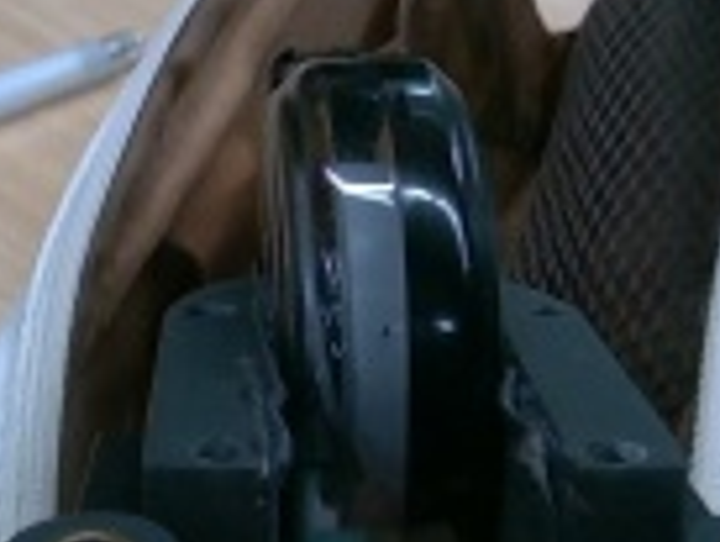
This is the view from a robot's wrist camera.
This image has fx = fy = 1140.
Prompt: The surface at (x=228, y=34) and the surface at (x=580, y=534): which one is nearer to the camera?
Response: The surface at (x=580, y=534) sits closer.

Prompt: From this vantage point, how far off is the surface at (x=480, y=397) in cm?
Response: I'd estimate 8.8 centimetres.

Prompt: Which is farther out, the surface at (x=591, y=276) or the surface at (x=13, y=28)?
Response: My answer is the surface at (x=13, y=28).

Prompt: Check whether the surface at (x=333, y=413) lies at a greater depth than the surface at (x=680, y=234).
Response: no

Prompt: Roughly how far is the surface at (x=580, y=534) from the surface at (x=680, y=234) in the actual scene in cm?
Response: About 10.0 centimetres apart.

